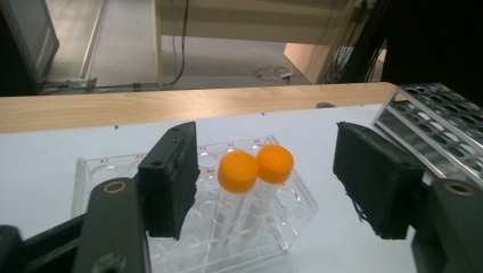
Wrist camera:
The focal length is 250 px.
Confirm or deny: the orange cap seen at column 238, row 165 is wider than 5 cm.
no

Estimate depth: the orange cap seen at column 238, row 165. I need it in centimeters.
12.7 cm

